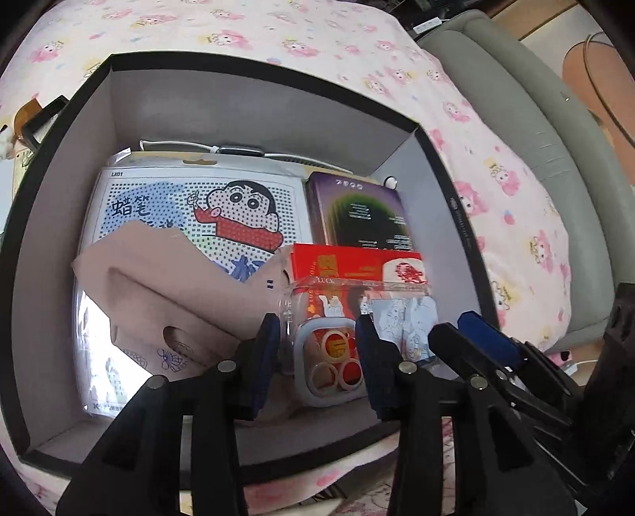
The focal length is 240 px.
farther of the surface at 203,74 and the surface at 458,180 ... surface at 458,180
d(the surface at 383,55, the surface at 203,74) (centimeters) ... 67.0
direct distance the surface at 377,55–the surface at 436,192 (centimeters) ... 61.4
